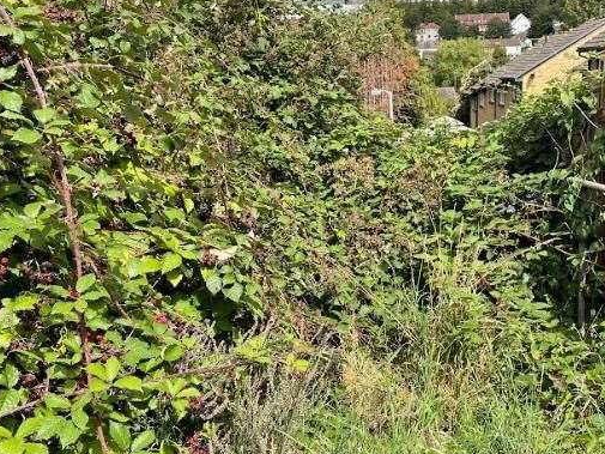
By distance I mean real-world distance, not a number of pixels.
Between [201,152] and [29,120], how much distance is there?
1.14 meters

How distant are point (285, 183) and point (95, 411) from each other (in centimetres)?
319

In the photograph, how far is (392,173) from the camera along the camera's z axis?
4968mm

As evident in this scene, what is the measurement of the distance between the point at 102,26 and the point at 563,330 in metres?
2.99

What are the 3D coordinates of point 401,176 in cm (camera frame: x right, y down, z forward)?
(69, -35, 490)

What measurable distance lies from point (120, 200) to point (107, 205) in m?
0.13

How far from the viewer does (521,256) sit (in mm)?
4561

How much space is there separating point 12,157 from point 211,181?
120 centimetres

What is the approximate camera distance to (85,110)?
7.29ft

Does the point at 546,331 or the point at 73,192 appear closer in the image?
the point at 73,192

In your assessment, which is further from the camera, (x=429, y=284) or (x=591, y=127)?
(x=591, y=127)

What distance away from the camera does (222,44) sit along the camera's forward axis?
5.65 metres

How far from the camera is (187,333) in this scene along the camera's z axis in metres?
2.45

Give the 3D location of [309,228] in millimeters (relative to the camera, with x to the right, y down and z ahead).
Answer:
(46, 7, 4266)

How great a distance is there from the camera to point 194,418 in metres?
2.31

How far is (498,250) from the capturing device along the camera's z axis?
4.65 meters

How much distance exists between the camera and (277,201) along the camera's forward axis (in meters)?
3.83

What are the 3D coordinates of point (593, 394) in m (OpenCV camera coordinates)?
(1.34, 0.77, 3.17)

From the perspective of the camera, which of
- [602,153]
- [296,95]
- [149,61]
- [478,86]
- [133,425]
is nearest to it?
[133,425]

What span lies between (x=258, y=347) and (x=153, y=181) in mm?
791

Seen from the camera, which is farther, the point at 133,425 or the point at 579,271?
the point at 579,271

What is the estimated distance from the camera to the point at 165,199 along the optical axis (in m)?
2.78

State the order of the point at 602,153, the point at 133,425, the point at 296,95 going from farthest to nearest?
the point at 296,95, the point at 602,153, the point at 133,425
